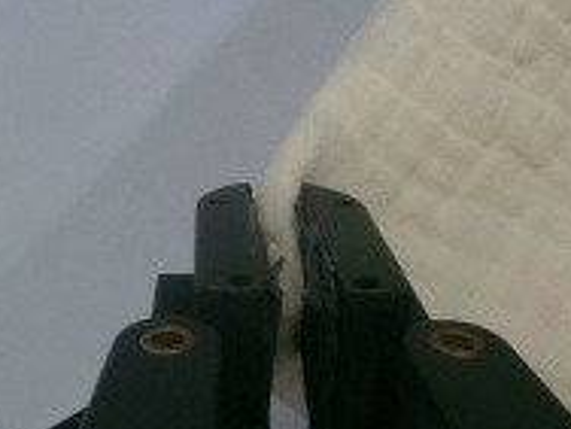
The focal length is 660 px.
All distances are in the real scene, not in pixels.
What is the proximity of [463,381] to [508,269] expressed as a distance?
0.343 feet

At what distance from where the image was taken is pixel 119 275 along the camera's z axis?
168 millimetres

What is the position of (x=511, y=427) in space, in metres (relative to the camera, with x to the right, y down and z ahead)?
(0.022, 0.021, 0.064)

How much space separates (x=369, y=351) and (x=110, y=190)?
11.1 centimetres

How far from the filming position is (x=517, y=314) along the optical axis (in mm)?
168

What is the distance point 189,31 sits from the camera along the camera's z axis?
19.7cm

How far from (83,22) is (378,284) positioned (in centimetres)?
14.4

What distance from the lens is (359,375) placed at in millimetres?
85

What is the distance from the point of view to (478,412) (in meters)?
0.066

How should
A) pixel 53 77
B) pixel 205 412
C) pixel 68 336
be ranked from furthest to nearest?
1. pixel 53 77
2. pixel 68 336
3. pixel 205 412

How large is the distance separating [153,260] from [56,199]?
31 mm

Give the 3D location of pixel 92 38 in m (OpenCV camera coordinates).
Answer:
(-0.056, -0.051, 0.192)

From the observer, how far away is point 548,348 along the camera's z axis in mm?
167

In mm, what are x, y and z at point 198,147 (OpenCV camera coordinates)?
(-24, -18, 184)

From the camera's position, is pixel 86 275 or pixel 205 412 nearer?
pixel 205 412

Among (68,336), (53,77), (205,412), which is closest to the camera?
(205,412)

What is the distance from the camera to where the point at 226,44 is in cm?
19.7

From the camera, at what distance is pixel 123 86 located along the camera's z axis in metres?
0.188

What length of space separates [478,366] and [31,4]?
0.565 feet

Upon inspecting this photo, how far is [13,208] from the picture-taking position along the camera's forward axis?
0.560 feet

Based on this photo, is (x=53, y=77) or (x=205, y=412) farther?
(x=53, y=77)
